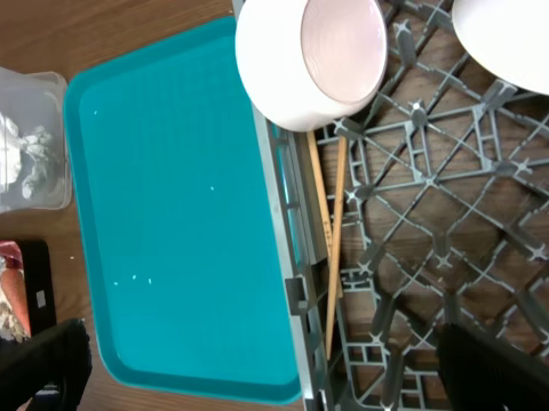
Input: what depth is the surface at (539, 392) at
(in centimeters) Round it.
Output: 6 cm or so.
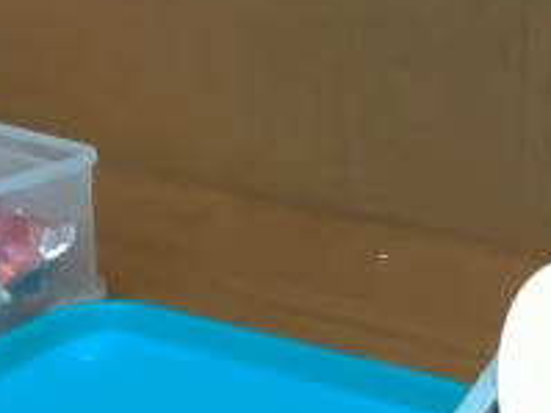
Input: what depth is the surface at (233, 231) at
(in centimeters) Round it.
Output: 74 cm or so.
